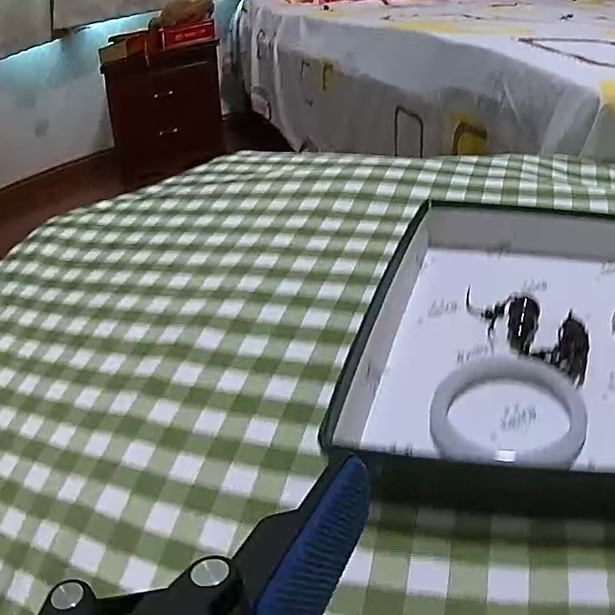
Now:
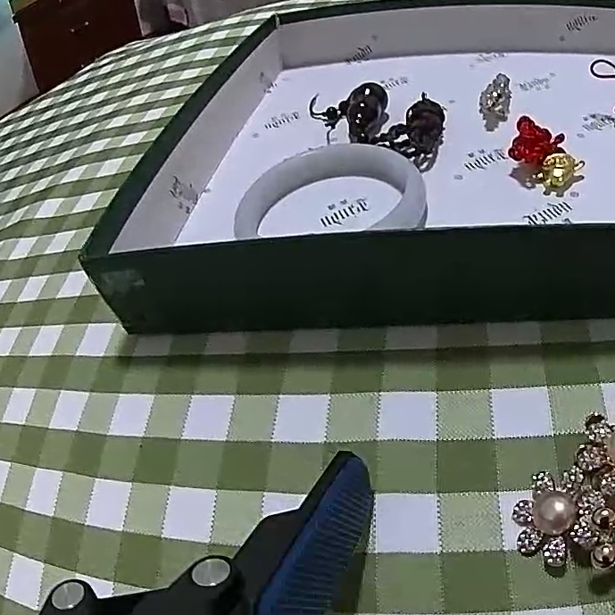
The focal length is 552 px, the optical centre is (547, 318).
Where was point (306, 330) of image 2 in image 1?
[502, 515]
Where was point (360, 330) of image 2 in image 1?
[545, 520]
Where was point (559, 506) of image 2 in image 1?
out of view
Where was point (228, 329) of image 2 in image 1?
[436, 505]
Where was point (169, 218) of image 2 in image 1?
[364, 400]
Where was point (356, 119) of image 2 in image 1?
[517, 331]
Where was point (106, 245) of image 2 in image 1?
[333, 426]
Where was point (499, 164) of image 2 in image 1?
out of view
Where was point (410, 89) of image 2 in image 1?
[550, 297]
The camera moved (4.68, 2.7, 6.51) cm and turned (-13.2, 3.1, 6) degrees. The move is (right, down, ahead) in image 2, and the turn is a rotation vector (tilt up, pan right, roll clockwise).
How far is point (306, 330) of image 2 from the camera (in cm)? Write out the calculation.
Match in image 1: (502, 515)
Lens distortion: too large to triangulate
Depth: about 14.9 cm
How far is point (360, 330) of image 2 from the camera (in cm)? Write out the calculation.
Match in image 1: (545, 520)
Lens distortion: too large to triangulate
Depth: about 15.0 cm
